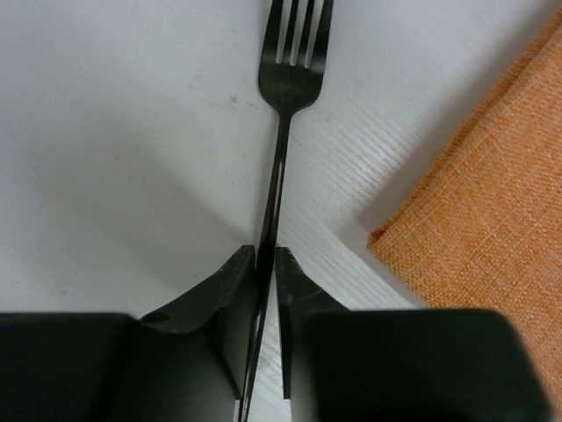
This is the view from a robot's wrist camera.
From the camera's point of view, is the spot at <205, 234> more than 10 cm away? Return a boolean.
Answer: true
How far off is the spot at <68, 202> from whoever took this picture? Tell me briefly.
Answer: The camera is 14.2 cm from the spot at <68, 202>.
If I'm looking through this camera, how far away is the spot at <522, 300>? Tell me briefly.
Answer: Depth: 14.1 cm.
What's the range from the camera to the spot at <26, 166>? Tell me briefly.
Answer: I'd estimate 13.9 cm.
